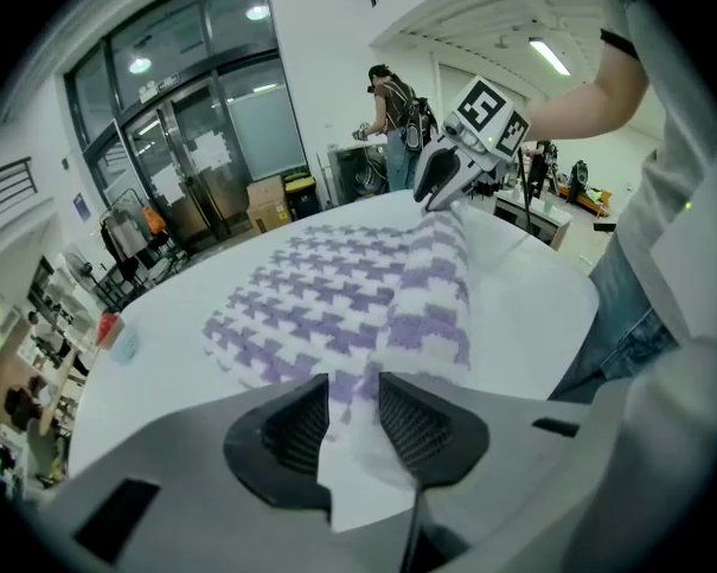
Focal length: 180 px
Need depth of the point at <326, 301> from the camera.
22 cm
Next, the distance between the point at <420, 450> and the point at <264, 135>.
432 cm
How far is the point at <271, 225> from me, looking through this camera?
279 cm
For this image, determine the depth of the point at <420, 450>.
7 cm
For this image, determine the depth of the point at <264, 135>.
261 cm
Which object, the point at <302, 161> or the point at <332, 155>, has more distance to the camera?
the point at <302, 161>
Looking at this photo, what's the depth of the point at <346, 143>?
280 cm
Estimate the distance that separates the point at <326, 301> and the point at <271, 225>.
312 cm
